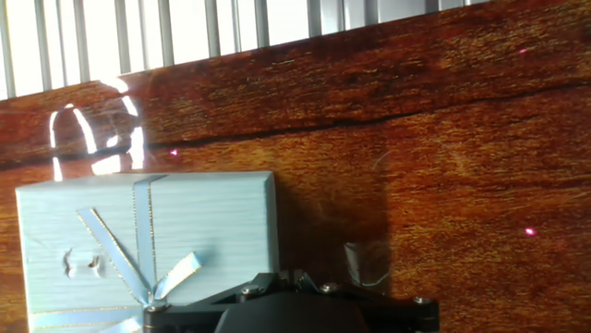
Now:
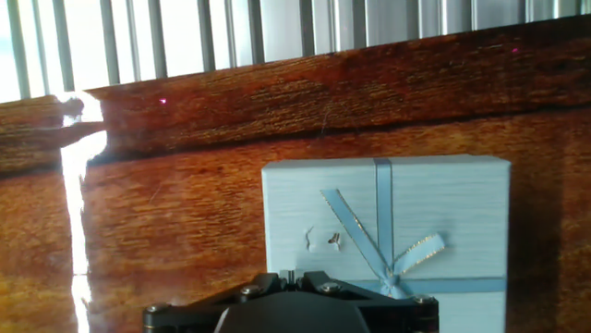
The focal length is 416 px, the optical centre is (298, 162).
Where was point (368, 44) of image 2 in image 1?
[176, 62]
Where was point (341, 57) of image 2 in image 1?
[151, 75]
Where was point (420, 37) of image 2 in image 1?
[220, 54]
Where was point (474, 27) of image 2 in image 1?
[269, 43]
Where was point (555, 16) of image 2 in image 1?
[347, 28]
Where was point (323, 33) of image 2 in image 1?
[137, 54]
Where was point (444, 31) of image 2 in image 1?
[242, 49]
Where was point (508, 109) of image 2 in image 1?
[304, 125]
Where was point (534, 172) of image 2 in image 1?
[334, 190]
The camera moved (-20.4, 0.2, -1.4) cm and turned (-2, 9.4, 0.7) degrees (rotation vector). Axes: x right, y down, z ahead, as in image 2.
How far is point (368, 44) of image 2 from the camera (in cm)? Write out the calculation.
Same point in image 1: (176, 62)
Lens distortion: small
Without the rotation = (176, 62) rotated by (2, -9.4, -0.7) degrees = (94, 41)
Shift in x = 94 - 368 = -274 px
Pixels from centre = 94 - 298 = -204 px
Depth = (focal length * move right - pixels from centre * move ahead) / shift = (416 * (-20.4) - (-204) * (-1.4)) / (-274) = (-8486.4 - 285.6) / (-274) = -8772 / (-274) = 32.0 cm
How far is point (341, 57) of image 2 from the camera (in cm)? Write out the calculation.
Same point in image 1: (151, 75)
Lens distortion: small
Without the rotation = (151, 75) rotated by (2, -9.4, -0.7) degrees = (66, 55)
Shift in x = 66 - 341 = -275 px
Pixels from centre = 66 - 298 = -232 px
Depth = (focal length * move right - pixels from centre * move ahead) / shift = (416 * (-20.4) - (-232) * (-1.4)) / (-275) = (-8486.4 - 324.8) / (-275) = -8811.2 / (-275) = 32.0 cm
